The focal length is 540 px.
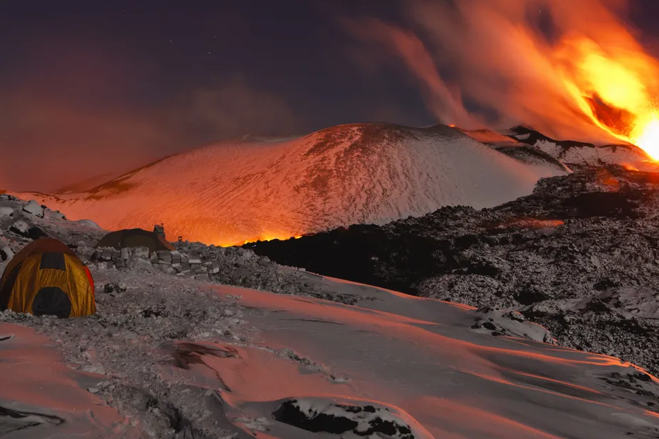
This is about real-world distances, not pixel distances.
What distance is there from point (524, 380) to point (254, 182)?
4033cm

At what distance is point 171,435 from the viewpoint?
6.84 metres

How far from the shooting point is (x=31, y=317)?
12.0m

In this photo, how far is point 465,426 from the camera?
896 cm

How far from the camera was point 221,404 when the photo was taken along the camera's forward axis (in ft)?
25.2

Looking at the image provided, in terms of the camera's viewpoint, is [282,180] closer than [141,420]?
No

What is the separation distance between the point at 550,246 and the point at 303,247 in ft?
49.4

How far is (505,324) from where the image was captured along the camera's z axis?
17703mm

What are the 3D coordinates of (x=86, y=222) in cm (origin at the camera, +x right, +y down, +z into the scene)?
(-1294, 11, 2908)

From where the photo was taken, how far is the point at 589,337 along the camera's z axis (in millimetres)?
19950

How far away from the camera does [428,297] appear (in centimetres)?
2546

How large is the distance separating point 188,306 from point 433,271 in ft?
58.2

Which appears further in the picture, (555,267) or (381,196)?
(381,196)

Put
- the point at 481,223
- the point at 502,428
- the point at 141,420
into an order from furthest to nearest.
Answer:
1. the point at 481,223
2. the point at 502,428
3. the point at 141,420

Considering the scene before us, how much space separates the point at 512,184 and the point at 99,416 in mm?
49479

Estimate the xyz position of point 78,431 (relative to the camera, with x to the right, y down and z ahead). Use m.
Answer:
(-2.83, 2.39, 6.26)

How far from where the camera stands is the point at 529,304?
23764 mm

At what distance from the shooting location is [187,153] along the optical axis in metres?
61.6

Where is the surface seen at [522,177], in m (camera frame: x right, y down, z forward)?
(19.45, -4.23, 53.58)

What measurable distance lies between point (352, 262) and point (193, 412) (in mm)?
24823

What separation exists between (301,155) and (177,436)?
48784mm

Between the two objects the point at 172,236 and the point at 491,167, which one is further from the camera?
the point at 491,167

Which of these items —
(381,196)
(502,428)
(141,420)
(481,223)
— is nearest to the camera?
(141,420)
